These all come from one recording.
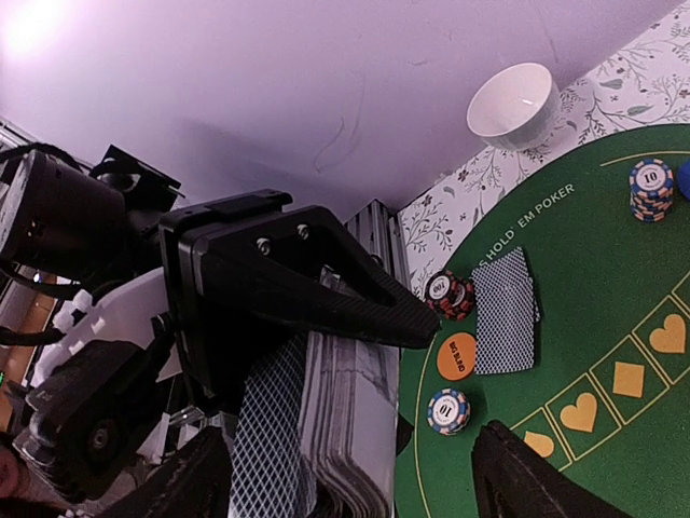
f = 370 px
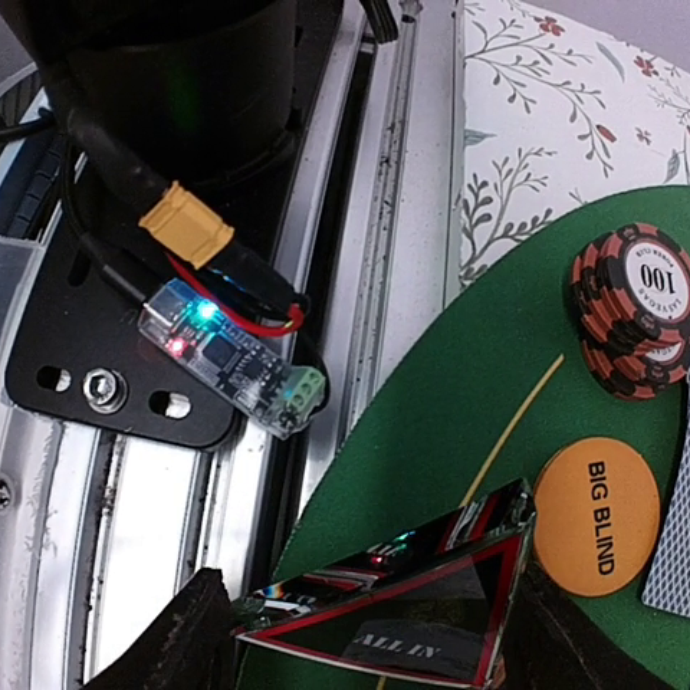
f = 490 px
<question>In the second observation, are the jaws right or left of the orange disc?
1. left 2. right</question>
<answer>1</answer>
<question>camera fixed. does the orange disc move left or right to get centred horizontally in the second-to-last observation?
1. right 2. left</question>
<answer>2</answer>
